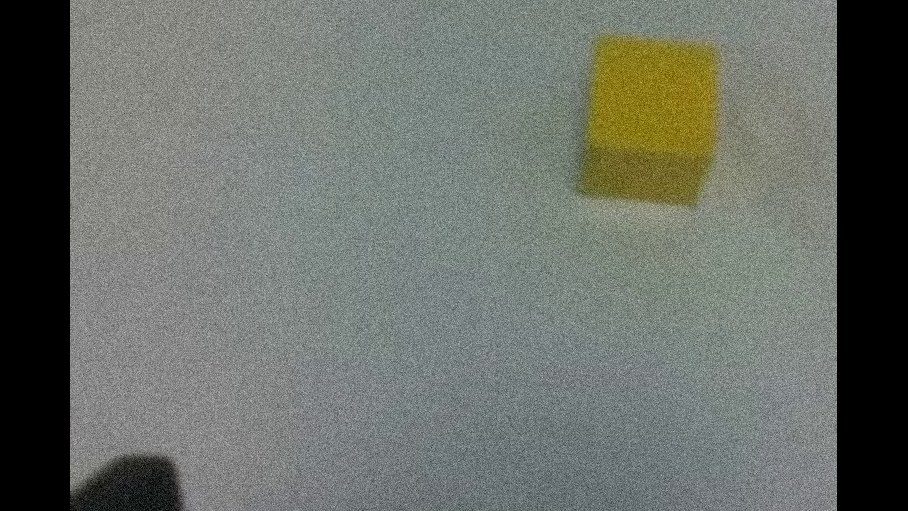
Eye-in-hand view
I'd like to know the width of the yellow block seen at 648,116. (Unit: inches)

1.7 inches

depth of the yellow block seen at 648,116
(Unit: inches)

12.7 inches

